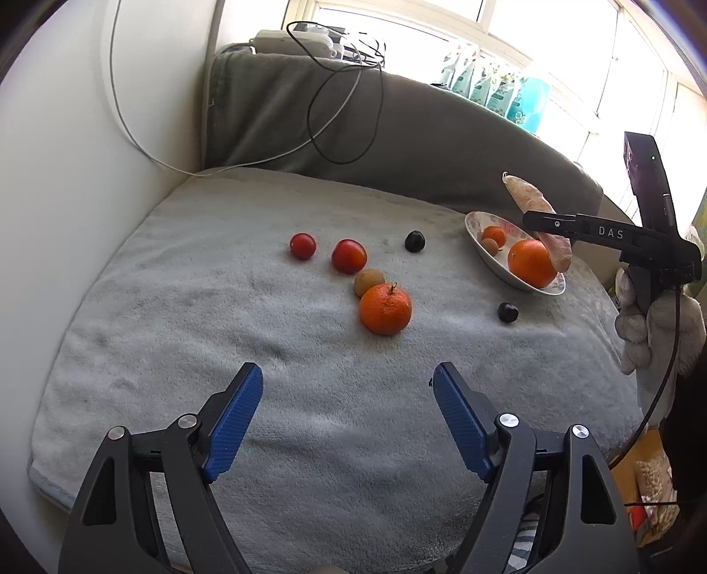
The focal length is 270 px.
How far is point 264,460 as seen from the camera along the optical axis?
124mm

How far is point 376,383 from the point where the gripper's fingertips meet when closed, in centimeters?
5.6

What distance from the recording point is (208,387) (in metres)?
0.146

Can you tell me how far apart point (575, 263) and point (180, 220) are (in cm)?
73.1

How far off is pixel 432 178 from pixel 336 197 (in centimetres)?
18.4

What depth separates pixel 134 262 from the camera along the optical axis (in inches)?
7.82

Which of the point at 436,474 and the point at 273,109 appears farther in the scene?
the point at 273,109

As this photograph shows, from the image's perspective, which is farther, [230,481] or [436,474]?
[436,474]

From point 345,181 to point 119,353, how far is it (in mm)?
396

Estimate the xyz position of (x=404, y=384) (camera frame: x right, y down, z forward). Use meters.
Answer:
(0.040, 0.064, 0.180)

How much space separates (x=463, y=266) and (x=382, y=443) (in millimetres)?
236

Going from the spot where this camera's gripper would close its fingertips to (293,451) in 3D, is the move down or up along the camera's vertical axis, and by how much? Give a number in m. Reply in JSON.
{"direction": "down", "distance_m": 0.054}

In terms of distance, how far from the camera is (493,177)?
0.408 meters

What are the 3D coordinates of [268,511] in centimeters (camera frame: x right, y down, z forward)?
(-4.2, 11.5, 10.4)

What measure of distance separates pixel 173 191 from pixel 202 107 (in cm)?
14.4

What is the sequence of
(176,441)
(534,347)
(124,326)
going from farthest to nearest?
1. (534,347)
2. (124,326)
3. (176,441)

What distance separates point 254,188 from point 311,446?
12.60 inches

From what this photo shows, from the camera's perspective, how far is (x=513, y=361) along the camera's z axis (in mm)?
213

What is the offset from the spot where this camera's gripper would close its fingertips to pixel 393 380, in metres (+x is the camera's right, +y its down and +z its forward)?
(0.032, 0.026, 0.050)

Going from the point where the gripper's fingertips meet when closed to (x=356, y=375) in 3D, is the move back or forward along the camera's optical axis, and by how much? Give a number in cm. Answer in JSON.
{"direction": "forward", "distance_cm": 4.7}

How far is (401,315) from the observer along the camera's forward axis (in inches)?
7.79

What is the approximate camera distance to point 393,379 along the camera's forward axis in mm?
182

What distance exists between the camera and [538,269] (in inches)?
10.69

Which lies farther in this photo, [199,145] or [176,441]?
[199,145]

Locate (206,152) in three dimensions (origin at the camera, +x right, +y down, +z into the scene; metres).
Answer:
(-0.233, -0.231, 0.359)

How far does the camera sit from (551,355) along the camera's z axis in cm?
22.8

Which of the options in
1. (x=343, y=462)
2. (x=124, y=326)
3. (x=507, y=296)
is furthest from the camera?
(x=507, y=296)
